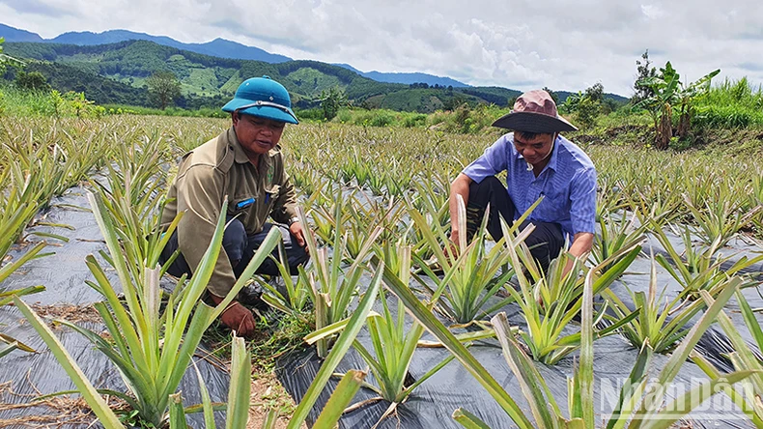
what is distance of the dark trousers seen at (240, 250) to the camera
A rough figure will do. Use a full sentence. The range from the camera to the dark trousers seen at (240, 250) is 198 centimeters.
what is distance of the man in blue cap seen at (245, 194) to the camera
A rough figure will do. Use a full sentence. The range from the camera to the man in blue cap seen at (245, 194) is 199 centimeters.
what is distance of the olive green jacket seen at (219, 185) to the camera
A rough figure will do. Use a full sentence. The range from the camera to the olive green jacket seen at (219, 185) is 183 centimeters.
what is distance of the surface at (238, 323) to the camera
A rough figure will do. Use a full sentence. The range from the camera to the surface at (238, 323) is 174 centimeters.
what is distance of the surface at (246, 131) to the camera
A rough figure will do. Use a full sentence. The range from the camera to the surface at (246, 131) is 188 centimeters.
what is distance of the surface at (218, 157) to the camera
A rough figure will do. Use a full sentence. The range from the camera to the surface at (218, 157) is 184 centimeters.
